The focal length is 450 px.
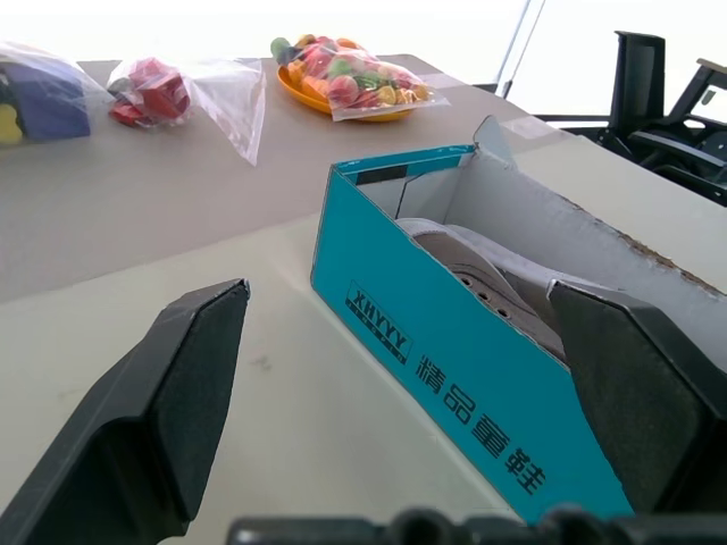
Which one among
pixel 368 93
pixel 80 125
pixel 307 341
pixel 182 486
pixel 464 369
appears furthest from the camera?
pixel 368 93

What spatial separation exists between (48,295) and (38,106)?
19.6 centimetres

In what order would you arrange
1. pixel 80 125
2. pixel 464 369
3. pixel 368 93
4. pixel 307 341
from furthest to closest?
pixel 368 93 → pixel 80 125 → pixel 307 341 → pixel 464 369

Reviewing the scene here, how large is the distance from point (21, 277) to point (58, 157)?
162 mm

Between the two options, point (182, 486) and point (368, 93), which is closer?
point (182, 486)

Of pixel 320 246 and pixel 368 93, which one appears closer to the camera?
pixel 320 246

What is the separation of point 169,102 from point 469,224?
0.957ft

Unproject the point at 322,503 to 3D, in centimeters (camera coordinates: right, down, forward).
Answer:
(-1.9, 10.5, 20.6)

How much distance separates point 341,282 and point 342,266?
11mm

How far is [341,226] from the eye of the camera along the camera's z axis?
0.854 ft

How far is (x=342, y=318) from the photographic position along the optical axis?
0.961 feet

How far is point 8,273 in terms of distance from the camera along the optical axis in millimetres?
272

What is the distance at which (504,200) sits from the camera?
32.4 centimetres

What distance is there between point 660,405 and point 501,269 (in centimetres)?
21.0

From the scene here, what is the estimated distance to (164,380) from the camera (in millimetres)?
63

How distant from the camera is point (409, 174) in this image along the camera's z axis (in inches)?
11.61

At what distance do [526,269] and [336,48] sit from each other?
1.476ft

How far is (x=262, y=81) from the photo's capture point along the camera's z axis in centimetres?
47.9

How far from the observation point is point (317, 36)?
0.607m

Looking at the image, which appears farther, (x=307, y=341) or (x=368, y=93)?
(x=368, y=93)

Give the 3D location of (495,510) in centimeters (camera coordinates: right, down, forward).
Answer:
(6.7, 11.6, 22.0)

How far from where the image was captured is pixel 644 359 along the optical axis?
0.230 feet

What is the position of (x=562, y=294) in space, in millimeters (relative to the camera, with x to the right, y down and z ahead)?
(44, 4, 97)
